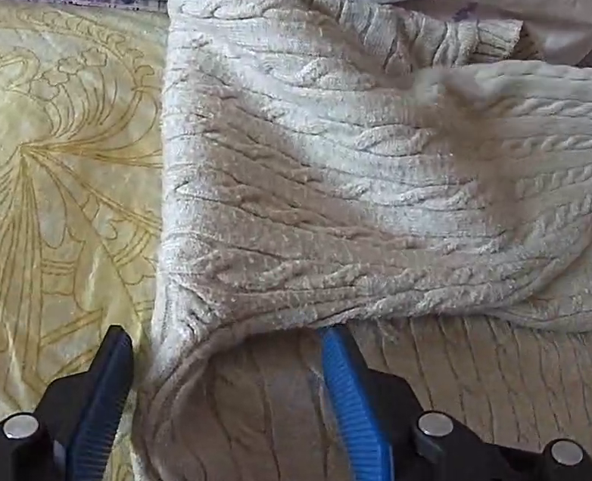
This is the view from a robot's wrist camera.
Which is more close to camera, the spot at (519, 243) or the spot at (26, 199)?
the spot at (26, 199)
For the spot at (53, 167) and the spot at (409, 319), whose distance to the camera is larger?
the spot at (409, 319)
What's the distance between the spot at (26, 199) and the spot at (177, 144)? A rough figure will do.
roughly 49mm
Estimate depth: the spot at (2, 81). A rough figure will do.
roughly 138mm
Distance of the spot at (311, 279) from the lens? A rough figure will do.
roughly 128mm
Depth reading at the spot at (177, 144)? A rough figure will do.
roughly 131mm
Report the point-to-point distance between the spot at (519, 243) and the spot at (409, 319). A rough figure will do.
roughly 49mm
